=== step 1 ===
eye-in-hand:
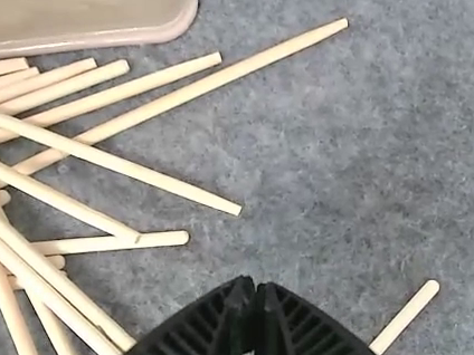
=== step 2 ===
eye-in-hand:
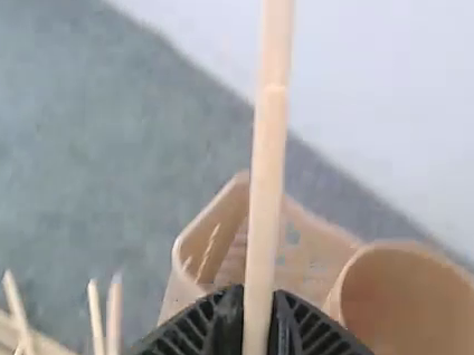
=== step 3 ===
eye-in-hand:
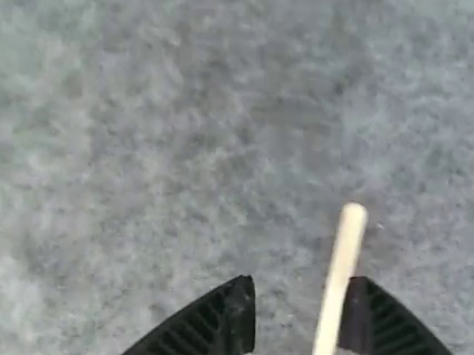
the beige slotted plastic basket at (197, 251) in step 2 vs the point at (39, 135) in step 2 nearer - The beige slotted plastic basket at (197, 251) in step 2
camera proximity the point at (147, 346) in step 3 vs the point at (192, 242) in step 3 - The point at (147, 346) in step 3
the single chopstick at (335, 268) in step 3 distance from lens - 13.2 cm
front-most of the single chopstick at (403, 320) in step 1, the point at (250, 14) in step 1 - The single chopstick at (403, 320) in step 1
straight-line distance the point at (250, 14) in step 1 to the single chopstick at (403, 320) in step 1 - 14.3 cm
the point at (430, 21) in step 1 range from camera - 21.9 cm
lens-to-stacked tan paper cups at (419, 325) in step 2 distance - 24.8 cm
